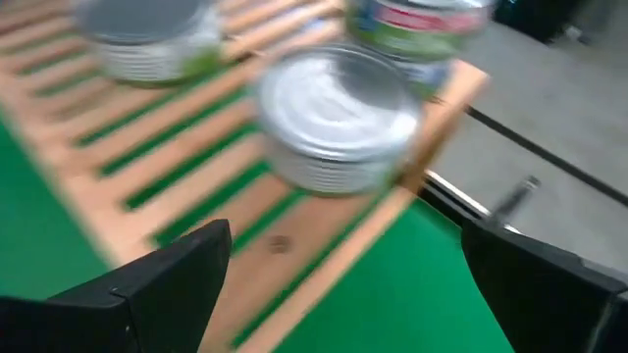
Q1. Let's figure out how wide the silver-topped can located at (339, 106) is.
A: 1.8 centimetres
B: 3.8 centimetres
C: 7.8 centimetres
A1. C

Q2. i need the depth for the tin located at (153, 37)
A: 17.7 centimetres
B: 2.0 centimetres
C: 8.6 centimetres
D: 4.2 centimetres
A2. A

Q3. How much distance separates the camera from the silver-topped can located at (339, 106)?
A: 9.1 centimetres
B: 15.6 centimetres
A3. B

